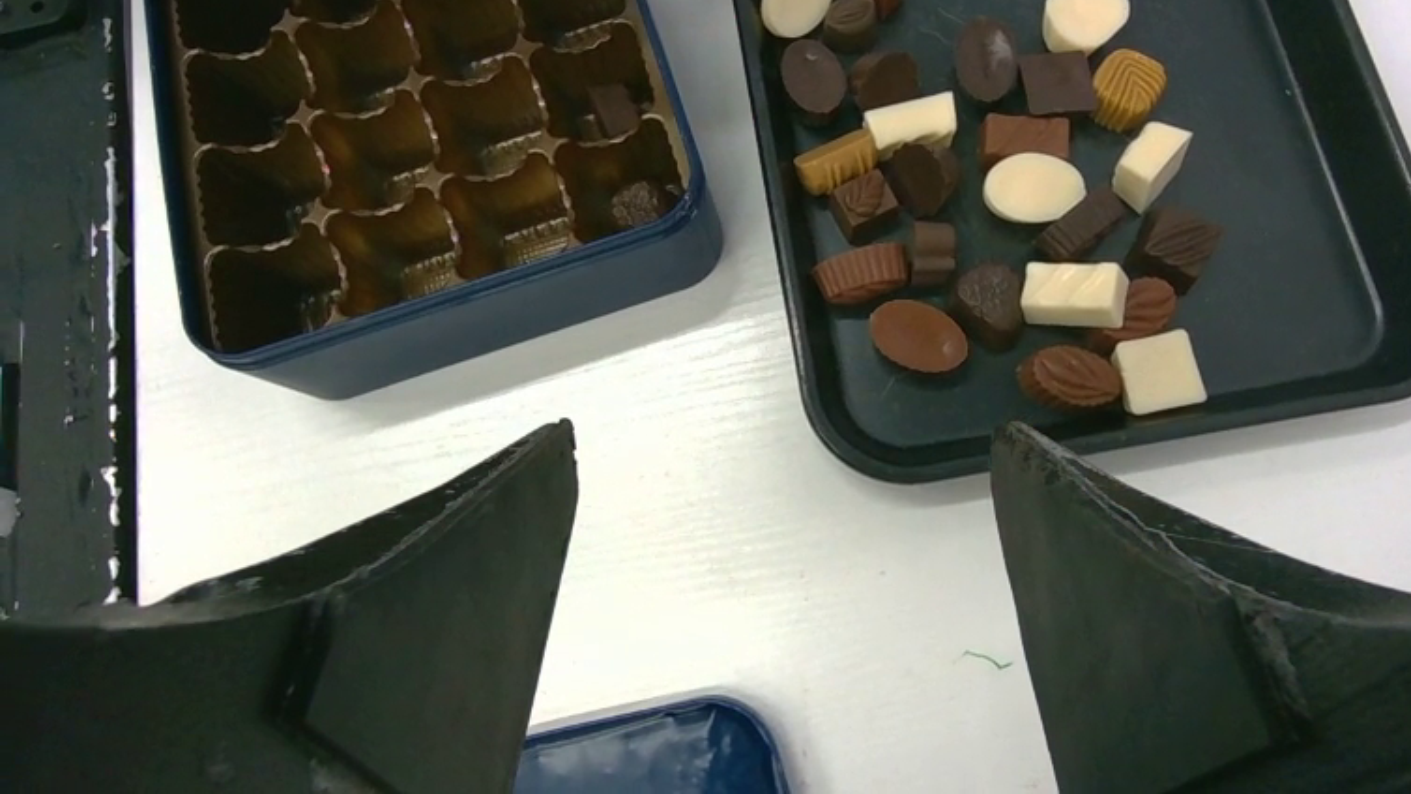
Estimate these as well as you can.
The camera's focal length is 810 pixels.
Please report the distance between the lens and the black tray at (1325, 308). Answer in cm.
The camera is 31.2 cm from the black tray at (1325, 308).
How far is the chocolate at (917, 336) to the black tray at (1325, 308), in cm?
Looks like 16.2 cm.
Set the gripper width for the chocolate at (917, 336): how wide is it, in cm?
About 2.5 cm, judging by the image.
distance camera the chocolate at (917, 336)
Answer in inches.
Depth: 11.8 in.
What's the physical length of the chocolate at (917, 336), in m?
Somewhere around 0.038 m.
